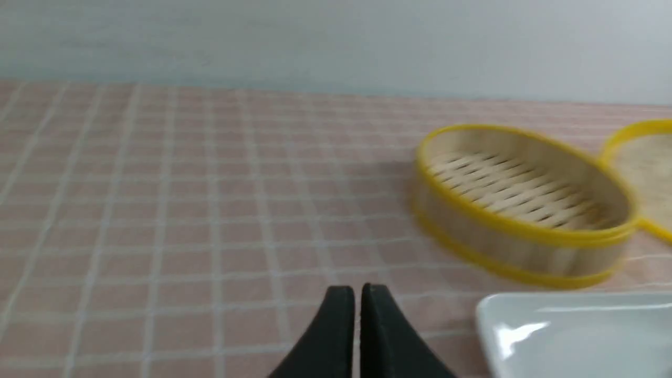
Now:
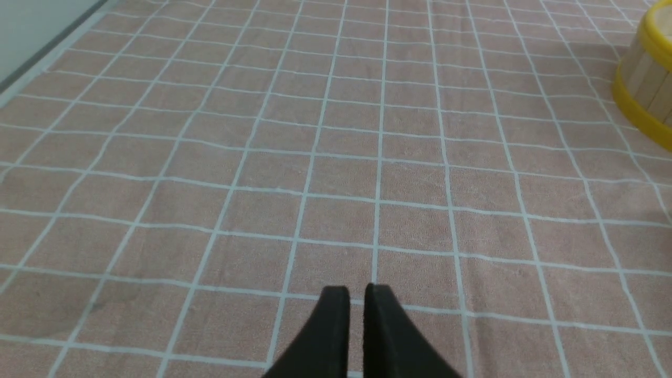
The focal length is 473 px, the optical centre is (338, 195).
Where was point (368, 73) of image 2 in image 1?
[205, 214]
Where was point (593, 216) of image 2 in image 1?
hidden
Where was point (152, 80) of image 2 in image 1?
out of view
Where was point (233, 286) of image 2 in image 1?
out of view
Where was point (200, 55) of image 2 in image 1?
[26, 216]
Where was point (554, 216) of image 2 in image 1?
hidden
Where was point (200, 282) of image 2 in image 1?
out of view
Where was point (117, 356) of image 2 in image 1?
out of view
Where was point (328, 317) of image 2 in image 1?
on the gripper
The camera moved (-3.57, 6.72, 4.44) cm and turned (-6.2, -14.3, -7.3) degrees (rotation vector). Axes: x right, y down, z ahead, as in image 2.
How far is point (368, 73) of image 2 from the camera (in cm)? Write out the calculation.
In image 1: (205, 214)
Lens distortion: small
Corrected for the turn = (205, 214) rotated by (6.2, 14.3, 7.3) degrees = (328, 154)
Shift in y = 154 − 73 = 81 px
Pixels from centre = 154 − 195 = -41 px
Depth = (focal length × move down − pixels from centre × move ahead) ÷ shift = (473 × 6.72 − (-41) × 4.44) ÷ 81 = (3178.56 − (-182.04)) ÷ 81 = 3360.6 ÷ 81 = 41.5 cm
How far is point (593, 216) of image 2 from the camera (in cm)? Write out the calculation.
In image 1: hidden, so can't triangulate
Depth by eye ≈ 31.3 cm
